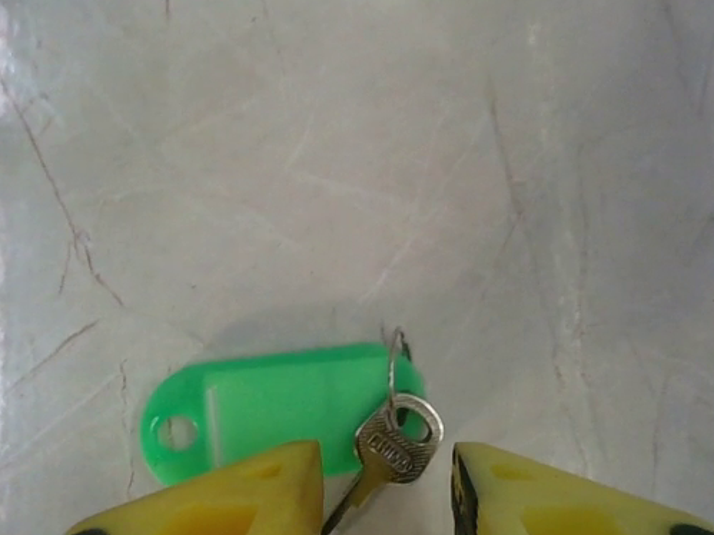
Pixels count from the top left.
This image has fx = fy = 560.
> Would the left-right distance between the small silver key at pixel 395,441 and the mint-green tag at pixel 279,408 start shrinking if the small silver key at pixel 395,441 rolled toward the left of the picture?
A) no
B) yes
B
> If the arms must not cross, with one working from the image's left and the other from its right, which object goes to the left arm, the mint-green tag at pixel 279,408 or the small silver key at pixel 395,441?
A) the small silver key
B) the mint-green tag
B
